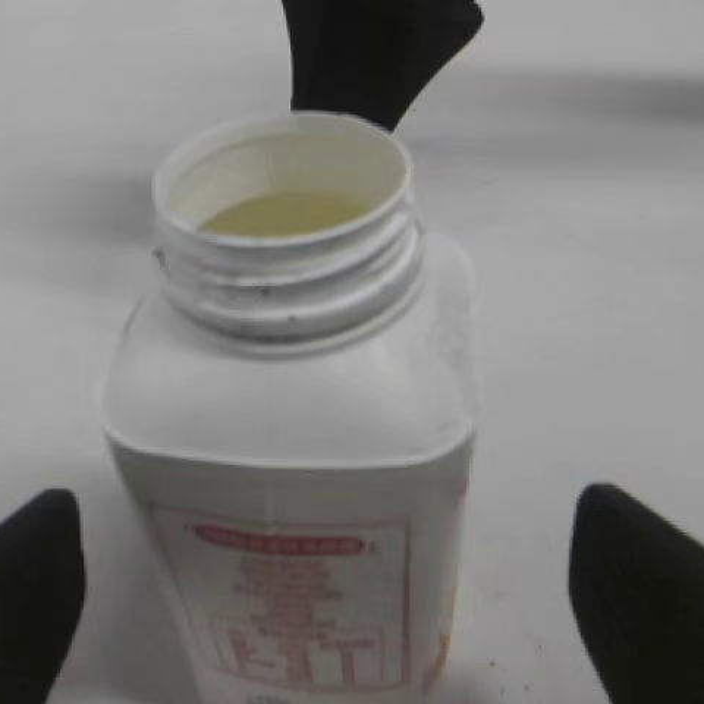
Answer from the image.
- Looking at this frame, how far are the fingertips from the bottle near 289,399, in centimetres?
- 3.6 cm
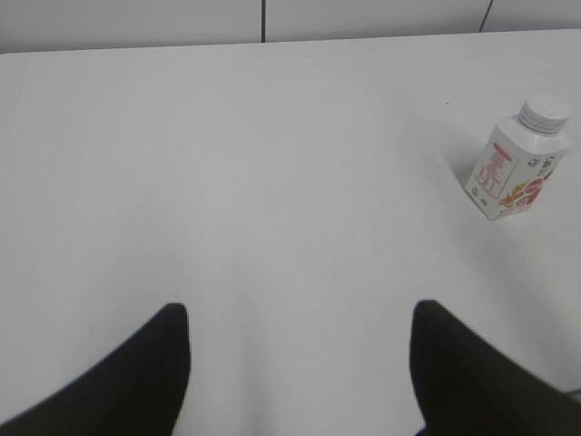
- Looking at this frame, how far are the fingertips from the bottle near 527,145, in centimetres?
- 38.1 cm
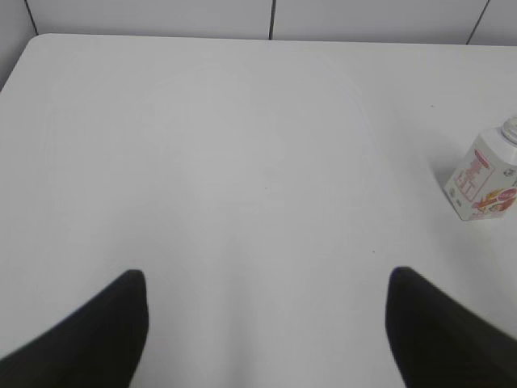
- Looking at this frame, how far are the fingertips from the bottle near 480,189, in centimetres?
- 39.8 cm
